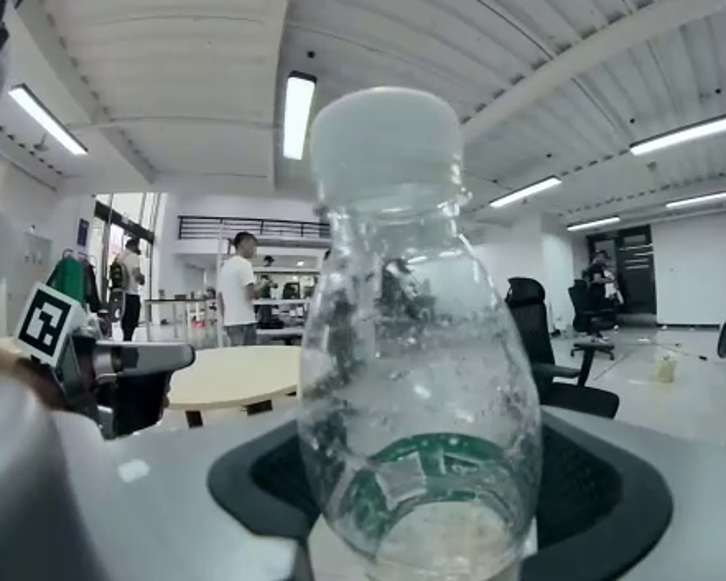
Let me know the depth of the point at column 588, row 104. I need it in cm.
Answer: 134.4 cm
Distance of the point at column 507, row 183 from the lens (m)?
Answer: 3.304 m
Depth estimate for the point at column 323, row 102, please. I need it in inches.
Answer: 81.2 in
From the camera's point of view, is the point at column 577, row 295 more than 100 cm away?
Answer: Yes
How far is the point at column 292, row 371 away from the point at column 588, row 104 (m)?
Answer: 3.156 m
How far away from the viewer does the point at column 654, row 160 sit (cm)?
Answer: 157.1 cm
